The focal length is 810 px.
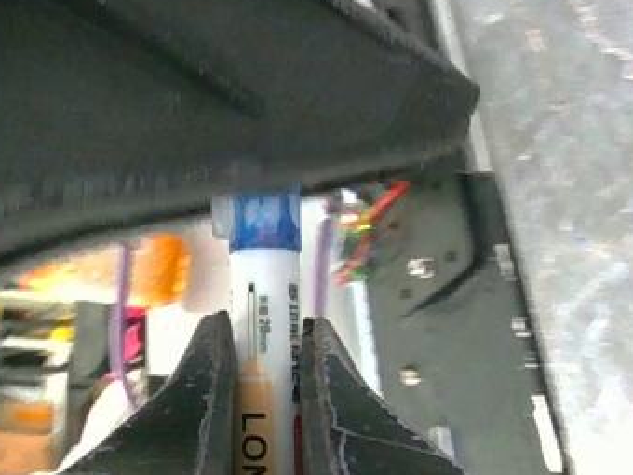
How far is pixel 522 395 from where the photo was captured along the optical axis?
331mm

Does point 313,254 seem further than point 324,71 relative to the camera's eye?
Yes

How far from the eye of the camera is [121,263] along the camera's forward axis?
2.440ft

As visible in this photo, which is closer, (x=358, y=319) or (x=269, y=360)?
(x=269, y=360)

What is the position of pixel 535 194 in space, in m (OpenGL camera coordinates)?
(0.092, 0.018, -0.343)

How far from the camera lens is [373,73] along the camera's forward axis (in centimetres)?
12.7

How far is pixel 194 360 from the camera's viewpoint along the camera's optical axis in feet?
0.38

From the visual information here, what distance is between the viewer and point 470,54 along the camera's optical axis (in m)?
0.40

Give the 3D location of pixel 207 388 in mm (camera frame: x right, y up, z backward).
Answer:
(-14, -20, -106)

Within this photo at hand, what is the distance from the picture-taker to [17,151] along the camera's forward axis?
111 millimetres

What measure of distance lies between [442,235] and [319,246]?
137mm

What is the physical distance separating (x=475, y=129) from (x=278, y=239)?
281 mm

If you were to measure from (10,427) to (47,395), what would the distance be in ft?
0.68

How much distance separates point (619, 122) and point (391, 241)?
0.497 ft

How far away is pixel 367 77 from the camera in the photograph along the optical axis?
12.7 cm

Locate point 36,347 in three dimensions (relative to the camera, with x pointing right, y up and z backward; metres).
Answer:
(-1.291, -0.506, -3.650)

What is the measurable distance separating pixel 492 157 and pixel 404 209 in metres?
0.06

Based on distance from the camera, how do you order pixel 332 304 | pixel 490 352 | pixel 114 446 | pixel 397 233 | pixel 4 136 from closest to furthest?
pixel 114 446 < pixel 4 136 < pixel 490 352 < pixel 397 233 < pixel 332 304

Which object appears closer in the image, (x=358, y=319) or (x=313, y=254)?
(x=358, y=319)

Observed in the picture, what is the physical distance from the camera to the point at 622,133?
0.992 ft

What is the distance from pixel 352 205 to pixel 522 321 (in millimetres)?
160

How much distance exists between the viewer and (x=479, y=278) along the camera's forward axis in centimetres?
36.5

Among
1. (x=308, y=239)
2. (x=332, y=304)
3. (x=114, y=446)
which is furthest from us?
(x=308, y=239)
